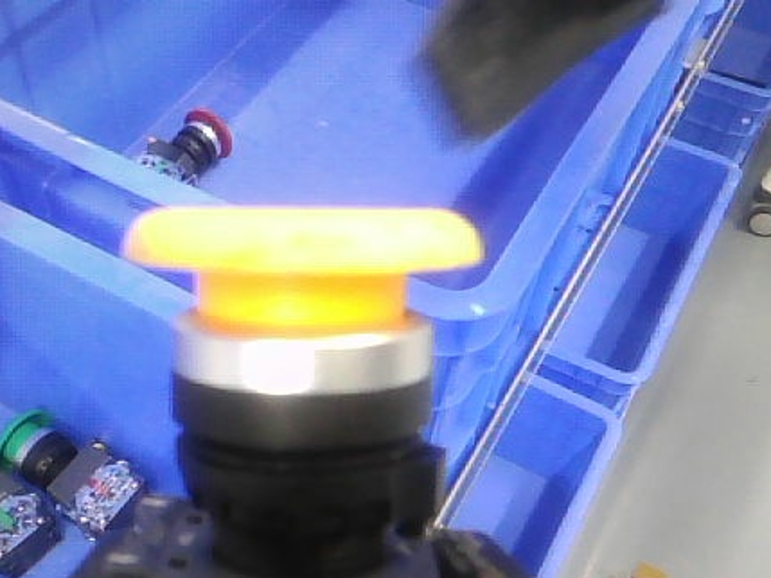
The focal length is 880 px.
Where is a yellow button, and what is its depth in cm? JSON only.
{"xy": [299, 268], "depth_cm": 9.0}
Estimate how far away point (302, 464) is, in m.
0.10
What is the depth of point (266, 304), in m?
0.10
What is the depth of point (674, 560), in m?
1.26
